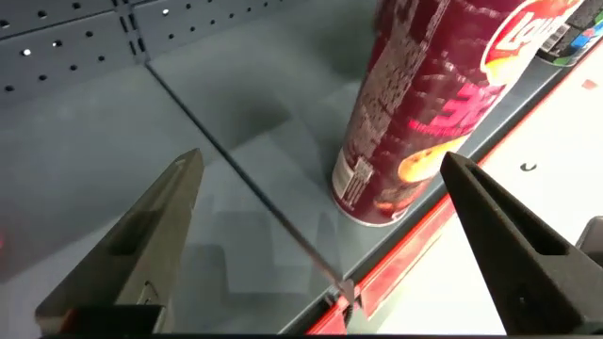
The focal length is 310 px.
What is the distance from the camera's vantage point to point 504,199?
96mm

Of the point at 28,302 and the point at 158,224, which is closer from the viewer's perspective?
the point at 158,224

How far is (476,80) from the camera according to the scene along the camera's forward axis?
4.78 inches

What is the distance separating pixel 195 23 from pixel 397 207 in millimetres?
290

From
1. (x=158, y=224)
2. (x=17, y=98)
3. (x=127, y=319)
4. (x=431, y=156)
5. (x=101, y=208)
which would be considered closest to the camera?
(x=127, y=319)

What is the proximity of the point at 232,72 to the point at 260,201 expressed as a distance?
6.56 inches

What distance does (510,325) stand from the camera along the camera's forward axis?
8.4 cm

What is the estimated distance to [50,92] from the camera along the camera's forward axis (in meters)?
0.301

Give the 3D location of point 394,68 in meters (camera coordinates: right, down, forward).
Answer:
(0.044, -0.050, 0.145)

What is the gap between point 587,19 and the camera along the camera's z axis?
0.351m

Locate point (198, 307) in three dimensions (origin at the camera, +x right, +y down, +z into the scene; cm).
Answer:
(-6.3, 8.3, 19.2)

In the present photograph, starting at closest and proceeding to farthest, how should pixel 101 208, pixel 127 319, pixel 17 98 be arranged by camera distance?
pixel 127 319 < pixel 101 208 < pixel 17 98

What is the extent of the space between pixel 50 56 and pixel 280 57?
21.7cm

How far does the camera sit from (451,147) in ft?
0.525

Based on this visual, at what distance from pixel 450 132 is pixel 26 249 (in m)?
0.267

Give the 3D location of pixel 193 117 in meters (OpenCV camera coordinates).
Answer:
(-0.100, -0.054, 0.290)

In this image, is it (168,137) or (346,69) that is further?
(346,69)

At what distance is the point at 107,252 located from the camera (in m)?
0.076

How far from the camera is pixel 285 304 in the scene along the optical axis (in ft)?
0.666

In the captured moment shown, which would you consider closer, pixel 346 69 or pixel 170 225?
pixel 170 225

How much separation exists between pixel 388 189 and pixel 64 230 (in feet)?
0.723

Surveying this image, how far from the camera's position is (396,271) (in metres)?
0.245
